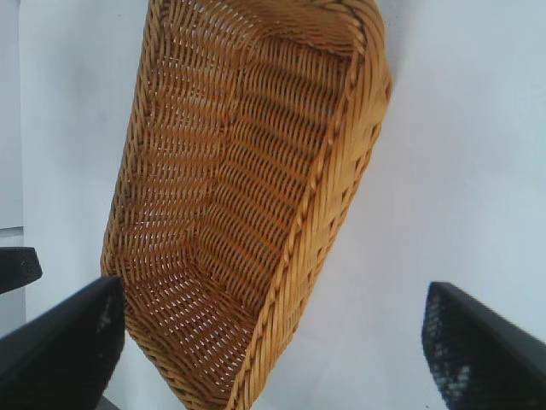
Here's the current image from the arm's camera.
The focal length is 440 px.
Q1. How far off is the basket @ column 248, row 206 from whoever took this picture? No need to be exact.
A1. around 37 cm

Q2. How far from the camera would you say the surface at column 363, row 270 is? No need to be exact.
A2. around 30 cm

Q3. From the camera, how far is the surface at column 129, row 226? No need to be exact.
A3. around 36 cm

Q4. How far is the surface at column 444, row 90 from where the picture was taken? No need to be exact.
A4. around 27 cm

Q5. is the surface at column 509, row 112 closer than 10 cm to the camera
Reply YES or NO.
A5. NO

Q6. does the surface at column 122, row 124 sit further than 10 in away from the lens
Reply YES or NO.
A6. YES

